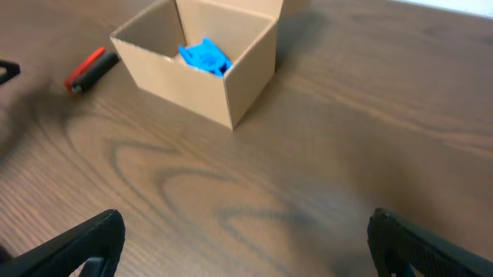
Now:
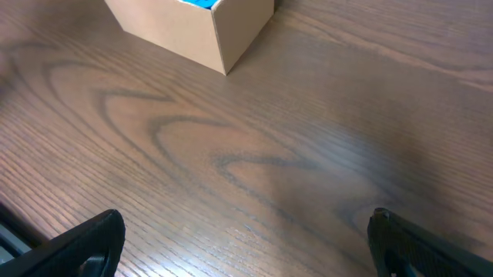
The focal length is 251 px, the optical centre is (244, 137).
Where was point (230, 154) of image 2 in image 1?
[232, 207]
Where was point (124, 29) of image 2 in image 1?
[138, 85]
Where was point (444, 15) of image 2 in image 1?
[424, 82]
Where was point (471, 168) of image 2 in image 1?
[461, 227]
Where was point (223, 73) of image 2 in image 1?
[230, 128]
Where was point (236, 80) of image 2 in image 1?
[240, 135]
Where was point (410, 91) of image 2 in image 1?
[399, 150]
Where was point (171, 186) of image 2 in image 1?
[174, 238]
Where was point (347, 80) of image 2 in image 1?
[340, 138]
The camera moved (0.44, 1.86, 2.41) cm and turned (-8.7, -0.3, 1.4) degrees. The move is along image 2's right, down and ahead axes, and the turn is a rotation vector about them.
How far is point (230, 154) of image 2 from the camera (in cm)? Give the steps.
In image 1: (232, 207)
Lens distortion: small
Without the rotation = (232, 207) rotated by (8.7, 0.3, -1.4) degrees = (235, 168)
Disparity in y = 168 - 154 = 14 px
Pixels from centre = 168 - 137 = 31 px
Depth = (focal length * move down - pixels from centre * move ahead) / disparity = (251 * 1.86 - 31 * 2.41) / 14 = (466.86 - 74.71) / 14 = 392.15 / 14 = 28.0 cm
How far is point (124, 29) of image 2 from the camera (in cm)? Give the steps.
In image 1: (138, 85)
Lens distortion: small
Without the rotation = (138, 85) rotated by (8.7, 0.3, -1.4) degrees = (133, 47)
Disparity in y = 47 - 29 = 18 px
Pixels from centre = 47 - 137 = -90 px
Depth = (focal length * move down - pixels from centre * move ahead) / disparity = (251 * 1.86 - (-90) * 2.41) / 18 = (466.86 - (-216.9)) / 18 = 683.76 / 18 = 38.0 cm
